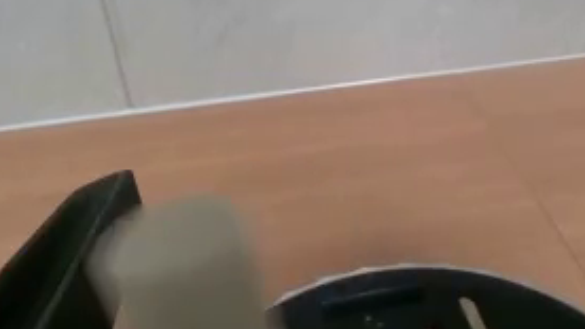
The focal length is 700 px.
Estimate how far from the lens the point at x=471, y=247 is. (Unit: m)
0.491 meters.
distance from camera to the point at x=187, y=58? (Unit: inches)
Close to 25.9 inches.
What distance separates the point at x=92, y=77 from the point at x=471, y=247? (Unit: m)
Roughly 0.375 meters.
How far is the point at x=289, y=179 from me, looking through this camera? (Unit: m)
0.556 meters, roughly.
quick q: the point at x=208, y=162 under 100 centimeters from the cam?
yes
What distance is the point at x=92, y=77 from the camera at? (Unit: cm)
Its depth is about 65.4 centimeters.
